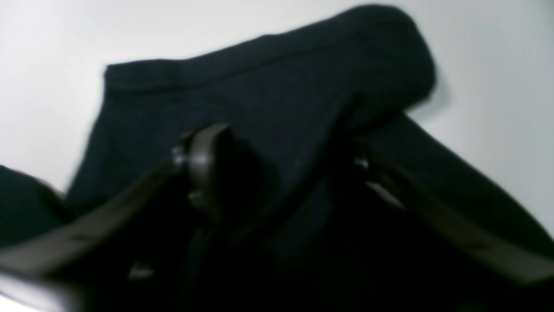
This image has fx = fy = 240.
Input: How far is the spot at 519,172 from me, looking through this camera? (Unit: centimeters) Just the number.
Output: 10.8
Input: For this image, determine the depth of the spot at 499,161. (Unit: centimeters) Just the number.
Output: 11.1
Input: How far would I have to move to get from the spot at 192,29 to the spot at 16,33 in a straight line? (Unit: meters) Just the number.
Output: 0.148
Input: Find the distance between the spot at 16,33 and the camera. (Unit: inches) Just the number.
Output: 7.0
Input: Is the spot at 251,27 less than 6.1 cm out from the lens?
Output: no
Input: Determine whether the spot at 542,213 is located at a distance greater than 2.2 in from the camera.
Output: yes
